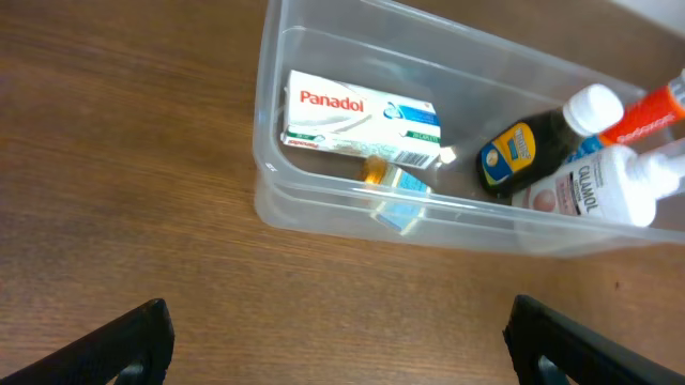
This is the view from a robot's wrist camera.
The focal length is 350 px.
Prompt: Please estimate the real-world length of the white carton, taking its longest visible dimension.
(A) 69 mm (B) 121 mm
Response: B

Prompt: Tell me how wide the small bottle @ (529, 150) is.
(A) 41 mm (B) 25 mm (C) 15 mm
Response: A

Prompt: Estimate the white carton's real width, not how big it looks in the image.
(A) 79 mm (B) 33 mm (C) 121 mm (D) 51 mm
Response: D

Prompt: Give the depth of the small bottle @ (529, 150) relative to the camera.
(A) 26 mm (B) 123 mm (C) 57 mm (D) 267 mm
Response: D

Prompt: What's the z-distance of the container @ (369, 43) from the camera?
(A) 235 mm (B) 52 mm (C) 110 mm
Response: A

